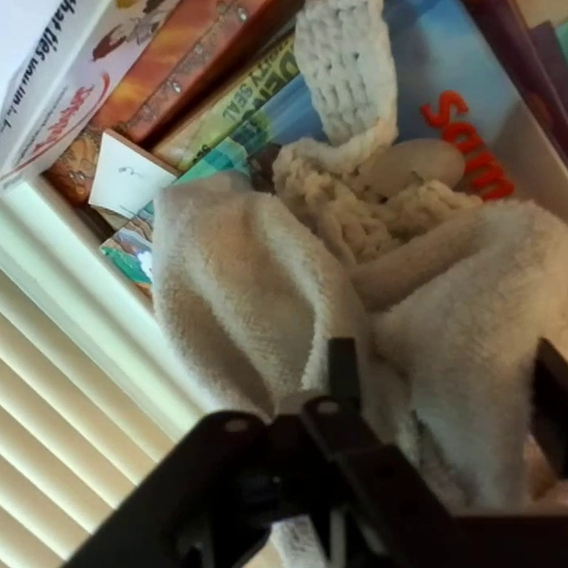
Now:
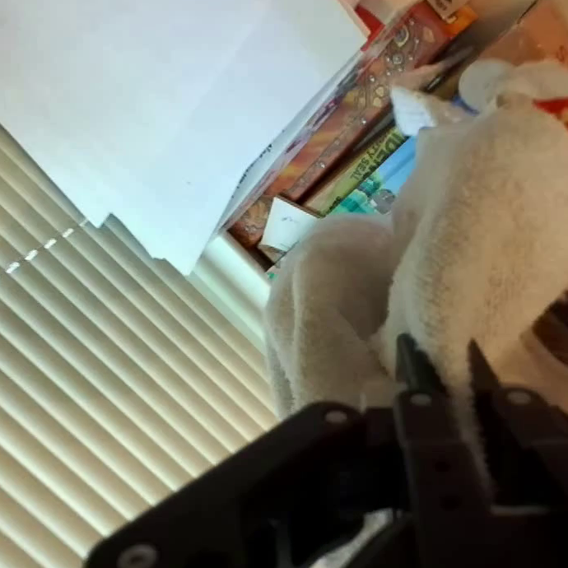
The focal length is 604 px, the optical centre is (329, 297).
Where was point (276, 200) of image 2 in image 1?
[106, 137]
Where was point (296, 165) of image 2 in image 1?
[136, 82]
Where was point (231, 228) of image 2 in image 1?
[47, 171]
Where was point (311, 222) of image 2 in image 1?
[165, 181]
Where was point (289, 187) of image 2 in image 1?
[127, 118]
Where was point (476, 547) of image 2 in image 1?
on the gripper
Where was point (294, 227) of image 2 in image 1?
[138, 184]
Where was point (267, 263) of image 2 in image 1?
[106, 231]
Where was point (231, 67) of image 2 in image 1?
out of view
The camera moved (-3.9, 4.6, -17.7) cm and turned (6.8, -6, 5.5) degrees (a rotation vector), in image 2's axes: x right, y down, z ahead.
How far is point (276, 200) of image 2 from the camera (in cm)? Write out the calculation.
In image 1: (106, 137)
Lens distortion: small
With the camera's turn undone = (106, 137) rotated by (-6.8, 6, -5.5) degrees = (169, 233)
Disparity in x = 169 - 276 = -107 px
Pixels from centre = 169 - 329 = -160 px
Depth = (focal length × move right - pixels from centre × move ahead) / disparity = (604 × (-3.9) - (-160) × (-17.7)) / (-107) = (-2355.6 - 2832) / (-107) = -5187.6 / (-107) = 48.5 cm
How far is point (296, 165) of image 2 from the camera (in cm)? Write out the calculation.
In image 1: (136, 82)
Lens distortion: small
With the camera's turn undone = (136, 82) rotated by (-6.8, 6, -5.5) degrees = (194, 180)
Disparity in x = 194 - 296 = -102 px
Pixels from centre = 194 - 329 = -135 px
Depth = (focal length × move right - pixels from centre × move ahead) / disparity = (604 × (-3.9) - (-135) × (-17.7)) / (-102) = (-2355.6 - 2389.5) / (-102) = -4745.1 / (-102) = 46.5 cm
